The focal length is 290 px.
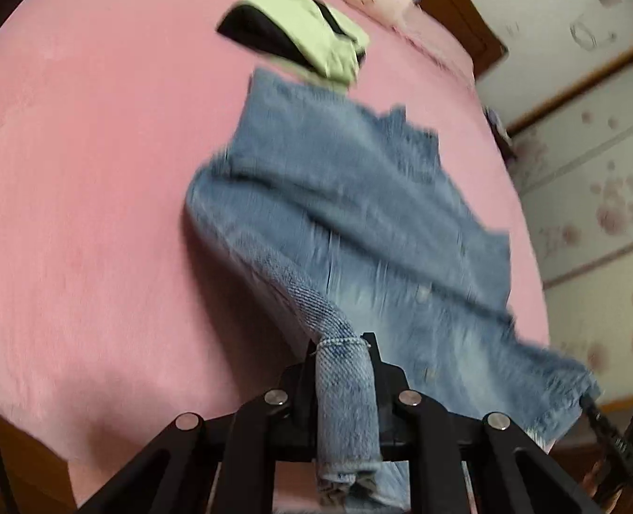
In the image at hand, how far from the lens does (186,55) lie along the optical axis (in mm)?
301

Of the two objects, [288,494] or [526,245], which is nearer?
[288,494]

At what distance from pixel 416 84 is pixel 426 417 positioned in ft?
3.198

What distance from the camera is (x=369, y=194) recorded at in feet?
1.116

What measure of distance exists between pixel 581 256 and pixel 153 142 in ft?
5.788

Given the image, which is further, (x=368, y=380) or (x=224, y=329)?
(x=224, y=329)

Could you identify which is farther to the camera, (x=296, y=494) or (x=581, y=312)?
(x=581, y=312)

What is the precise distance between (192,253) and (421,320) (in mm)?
257

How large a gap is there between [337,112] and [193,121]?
0.233 m

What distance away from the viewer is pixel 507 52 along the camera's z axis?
49.21 inches

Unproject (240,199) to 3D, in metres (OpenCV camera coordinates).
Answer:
(-0.068, -0.052, 0.250)

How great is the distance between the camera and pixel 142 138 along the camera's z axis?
0.227 m

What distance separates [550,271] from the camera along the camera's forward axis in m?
1.216

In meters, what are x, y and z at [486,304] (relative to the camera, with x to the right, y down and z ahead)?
(0.288, 0.080, 0.427)

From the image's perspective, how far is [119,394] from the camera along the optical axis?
0.146 m

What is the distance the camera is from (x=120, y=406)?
5.64 inches

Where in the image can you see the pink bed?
(79, 186)

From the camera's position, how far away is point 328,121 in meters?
0.382

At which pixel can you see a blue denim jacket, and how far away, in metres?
(362,233), 0.317 metres
